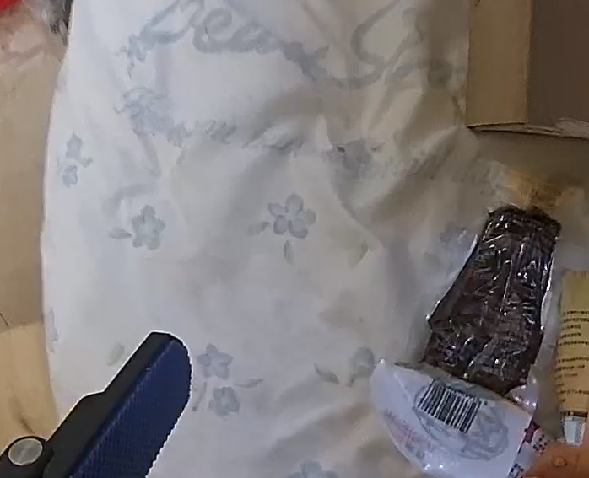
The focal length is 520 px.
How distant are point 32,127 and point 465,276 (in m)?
0.88

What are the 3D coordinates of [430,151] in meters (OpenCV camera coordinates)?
(0.066, -0.043, 0.243)

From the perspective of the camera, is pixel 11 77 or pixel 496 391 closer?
pixel 496 391

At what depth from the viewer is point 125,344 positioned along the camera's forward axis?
0.24 m

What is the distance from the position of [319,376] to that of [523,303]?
98mm

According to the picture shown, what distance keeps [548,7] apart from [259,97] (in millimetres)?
163

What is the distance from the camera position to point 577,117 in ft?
0.78

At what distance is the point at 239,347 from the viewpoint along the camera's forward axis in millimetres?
235

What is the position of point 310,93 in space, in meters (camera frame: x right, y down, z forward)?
(0.007, -0.075, 0.261)

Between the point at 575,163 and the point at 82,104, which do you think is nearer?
the point at 575,163

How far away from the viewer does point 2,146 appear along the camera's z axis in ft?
2.83

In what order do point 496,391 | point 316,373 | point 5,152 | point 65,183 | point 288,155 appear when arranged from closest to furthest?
1. point 496,391
2. point 316,373
3. point 288,155
4. point 65,183
5. point 5,152

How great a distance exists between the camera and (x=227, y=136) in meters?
0.26

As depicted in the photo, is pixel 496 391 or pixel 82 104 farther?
pixel 82 104

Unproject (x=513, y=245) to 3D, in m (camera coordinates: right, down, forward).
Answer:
(0.101, 0.004, 0.225)

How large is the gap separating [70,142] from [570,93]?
0.28 m

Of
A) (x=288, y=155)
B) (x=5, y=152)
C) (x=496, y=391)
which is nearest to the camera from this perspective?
(x=496, y=391)

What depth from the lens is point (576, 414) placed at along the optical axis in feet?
0.60

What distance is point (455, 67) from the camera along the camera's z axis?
0.26m

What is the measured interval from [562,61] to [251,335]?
0.21m

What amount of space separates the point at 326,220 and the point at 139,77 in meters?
0.14

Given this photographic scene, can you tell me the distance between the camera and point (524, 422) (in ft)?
0.66

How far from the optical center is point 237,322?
0.24 metres
